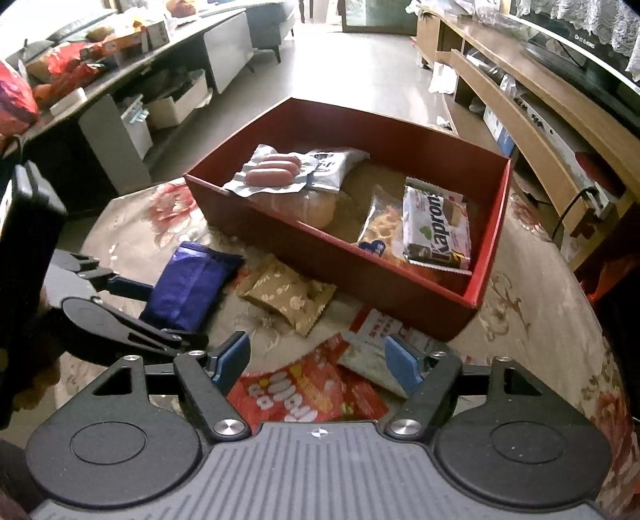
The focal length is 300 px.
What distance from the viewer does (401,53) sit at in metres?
1.464

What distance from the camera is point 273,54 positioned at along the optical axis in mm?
1520

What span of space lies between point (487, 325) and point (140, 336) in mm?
261

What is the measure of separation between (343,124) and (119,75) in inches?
21.72

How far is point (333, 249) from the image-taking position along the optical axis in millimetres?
207

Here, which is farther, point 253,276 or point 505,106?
point 505,106

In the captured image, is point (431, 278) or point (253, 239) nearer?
point (431, 278)

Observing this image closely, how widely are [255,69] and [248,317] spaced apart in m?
1.621

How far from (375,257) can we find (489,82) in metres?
0.570

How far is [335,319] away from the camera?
243 millimetres

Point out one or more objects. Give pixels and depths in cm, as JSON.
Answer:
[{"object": "pouch", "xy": [304, 396], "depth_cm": 19.5}, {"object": "box", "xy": [492, 240], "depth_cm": 19.1}, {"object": "gold wrapper", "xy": [288, 296], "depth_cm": 24.8}]

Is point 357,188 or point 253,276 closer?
point 253,276

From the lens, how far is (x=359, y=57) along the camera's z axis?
4.634 feet

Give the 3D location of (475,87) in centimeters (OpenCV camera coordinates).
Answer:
(36.5, -42.8, 53.4)

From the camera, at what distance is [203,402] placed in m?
0.065

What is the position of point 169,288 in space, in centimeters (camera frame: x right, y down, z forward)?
(-13.5, 1.7, 24.7)

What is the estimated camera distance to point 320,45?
5.321ft

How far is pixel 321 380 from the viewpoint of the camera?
0.656 feet
